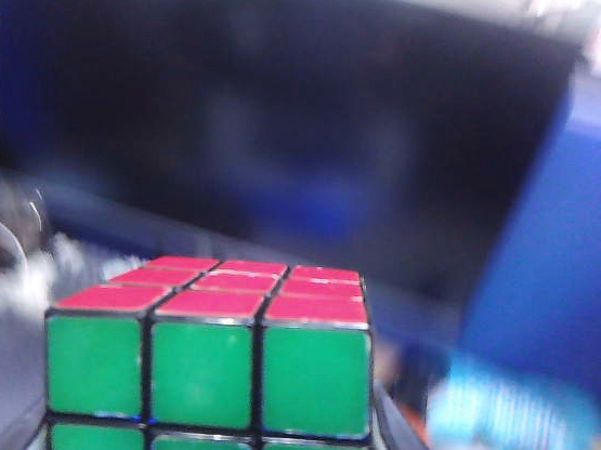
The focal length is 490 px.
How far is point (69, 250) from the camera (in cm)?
77.2
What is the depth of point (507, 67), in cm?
45.0
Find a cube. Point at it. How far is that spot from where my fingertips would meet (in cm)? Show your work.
Where the fingertips would meet: at (214, 391), depth ≈ 9.6 cm
Cube: at (203, 333), depth ≈ 8.2 cm
Forward = object depth - fingertip depth = 8.2 - 9.6 = -1.4 cm
Right of the fingertips ≈ -0.1 cm
Down from the fingertips ≈ -1.5 cm
Straight-line distance = √(forward² + right² + down²) = √((-1.4)² + (-0.1)² + (-1.5)²) = 2.1 cm
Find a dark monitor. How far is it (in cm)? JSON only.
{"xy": [325, 124], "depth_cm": 50.8}
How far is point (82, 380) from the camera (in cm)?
8.5
